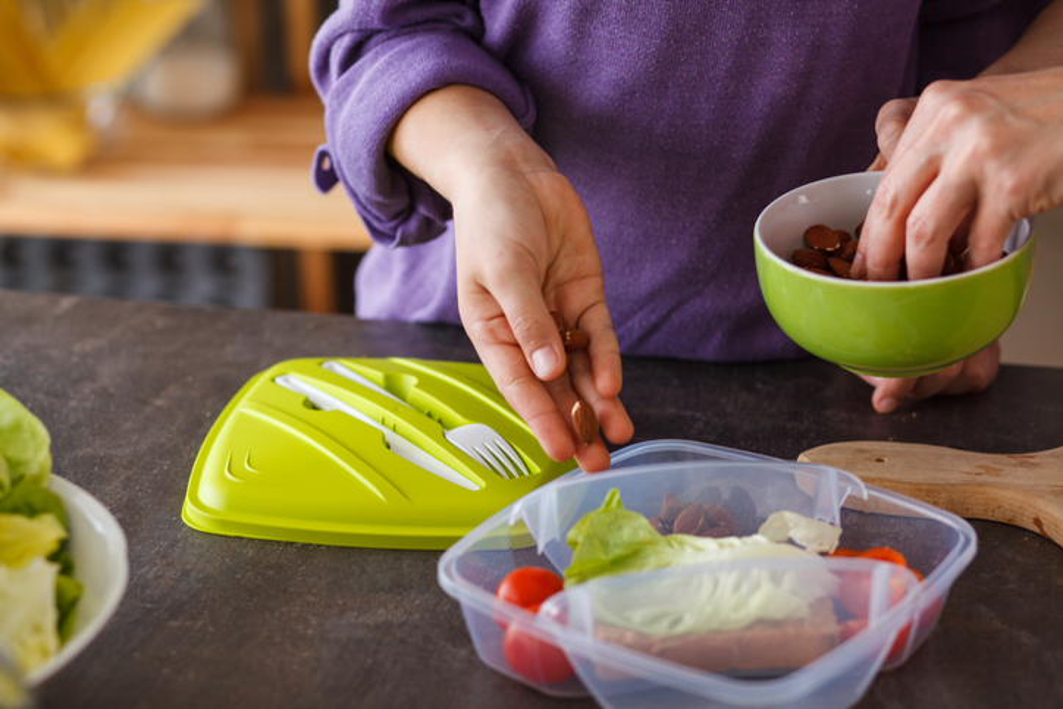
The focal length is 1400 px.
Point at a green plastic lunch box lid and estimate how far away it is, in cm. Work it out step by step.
Position in the image: (356, 461)
Edges: (194, 470), (570, 461)
Span in pixels = √((570 − 194)² + (470 − 461)²) = 376 px
Real span ≈ 20.1 cm
Depth = focal length × real span / span in pixels = 1400 × 20.1 / 376 = 74.8 cm
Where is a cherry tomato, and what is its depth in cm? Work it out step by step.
Position in the image: (535, 656)
Edges: (502, 636), (567, 678)
Span in pixels = √((567 − 502)² + (678 − 636)²) = 77 px
Real span ≈ 3.5 cm
Depth = focal length × real span / span in pixels = 1400 × 3.5 / 77 = 63.6 cm
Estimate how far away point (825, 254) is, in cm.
73.8
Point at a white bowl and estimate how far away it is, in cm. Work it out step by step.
Position in the image: (90, 571)
Edges: (57, 671), (97, 501)
Span in pixels = √((97 − 57)² + (671 − 501)²) = 175 px
Real span ≈ 7.8 cm
Depth = focal length × real span / span in pixels = 1400 × 7.8 / 175 = 62.4 cm
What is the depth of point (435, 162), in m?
0.81
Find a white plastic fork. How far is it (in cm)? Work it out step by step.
Position in the image: (458, 436)
Edges: (323, 363), (530, 473)
Span in pixels = √((530 − 323)² + (473 − 363)²) = 234 px
Real span ≈ 12.8 cm
Depth = focal length × real span / span in pixels = 1400 × 12.8 / 234 = 76.6 cm
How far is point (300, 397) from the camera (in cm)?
80.3
